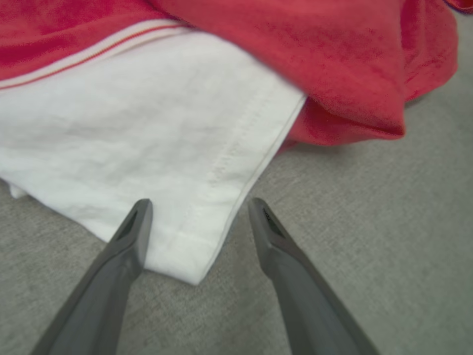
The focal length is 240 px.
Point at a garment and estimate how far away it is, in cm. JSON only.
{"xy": [137, 123], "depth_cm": 10.8}
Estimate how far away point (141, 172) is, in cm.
11.4
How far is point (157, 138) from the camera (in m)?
0.111
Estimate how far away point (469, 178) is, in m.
0.162
